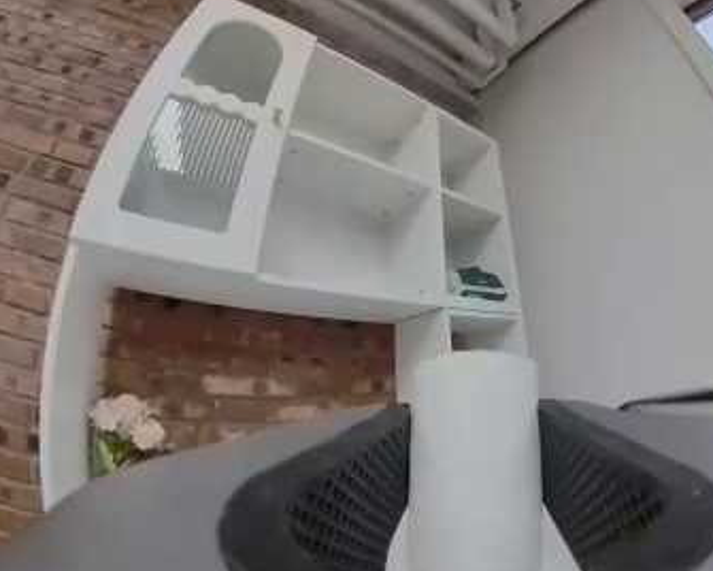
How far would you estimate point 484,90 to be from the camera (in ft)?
5.47

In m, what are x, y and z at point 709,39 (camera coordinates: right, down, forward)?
(1.577, -1.181, 0.621)

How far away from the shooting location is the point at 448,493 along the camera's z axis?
0.329 feet

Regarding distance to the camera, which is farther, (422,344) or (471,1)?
(471,1)

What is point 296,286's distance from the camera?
0.63 m

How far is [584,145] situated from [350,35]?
4.090 feet

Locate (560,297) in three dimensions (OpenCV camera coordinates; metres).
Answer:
(0.767, 0.065, 1.063)

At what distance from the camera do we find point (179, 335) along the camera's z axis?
31.76 inches

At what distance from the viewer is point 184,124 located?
1.934 ft

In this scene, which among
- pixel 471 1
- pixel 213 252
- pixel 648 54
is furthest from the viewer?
pixel 471 1

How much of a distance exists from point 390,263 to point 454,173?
0.54 meters

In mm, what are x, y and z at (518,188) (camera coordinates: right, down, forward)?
(742, -456, 1326)

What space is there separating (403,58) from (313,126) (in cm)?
86.3

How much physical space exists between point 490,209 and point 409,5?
104.1 cm

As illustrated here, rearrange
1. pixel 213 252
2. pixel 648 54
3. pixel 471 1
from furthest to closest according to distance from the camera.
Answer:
1. pixel 471 1
2. pixel 648 54
3. pixel 213 252

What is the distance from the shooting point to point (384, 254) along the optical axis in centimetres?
102.8

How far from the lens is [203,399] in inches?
31.33

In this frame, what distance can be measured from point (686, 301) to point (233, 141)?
127.0cm

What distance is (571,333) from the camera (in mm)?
1000

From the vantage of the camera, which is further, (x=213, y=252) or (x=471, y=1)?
(x=471, y=1)

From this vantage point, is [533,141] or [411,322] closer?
[411,322]

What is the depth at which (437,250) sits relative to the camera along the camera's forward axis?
0.81 metres

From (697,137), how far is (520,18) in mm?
1265
